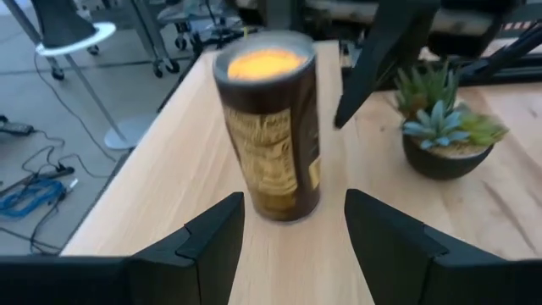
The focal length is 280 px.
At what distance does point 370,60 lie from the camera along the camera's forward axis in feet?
0.50

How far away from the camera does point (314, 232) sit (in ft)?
1.10

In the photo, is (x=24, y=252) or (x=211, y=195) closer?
(x=211, y=195)

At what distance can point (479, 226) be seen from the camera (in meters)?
0.31

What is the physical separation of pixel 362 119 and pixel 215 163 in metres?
0.33

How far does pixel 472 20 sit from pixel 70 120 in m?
2.60

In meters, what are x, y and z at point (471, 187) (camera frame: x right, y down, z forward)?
(0.256, 0.041, 0.351)

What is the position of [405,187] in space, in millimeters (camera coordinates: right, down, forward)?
(176, 43, 364)

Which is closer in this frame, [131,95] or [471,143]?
[471,143]

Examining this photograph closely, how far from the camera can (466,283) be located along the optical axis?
0.05 meters

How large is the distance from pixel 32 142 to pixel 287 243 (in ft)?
7.93

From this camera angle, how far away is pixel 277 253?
322 mm

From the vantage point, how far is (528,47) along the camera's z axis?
451 millimetres

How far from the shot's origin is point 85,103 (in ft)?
7.54

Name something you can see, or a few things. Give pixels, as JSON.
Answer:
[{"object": "can", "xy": [269, 127]}]

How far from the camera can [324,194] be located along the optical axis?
0.37 metres

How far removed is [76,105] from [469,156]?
2.76 meters

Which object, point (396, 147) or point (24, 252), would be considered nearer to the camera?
point (396, 147)
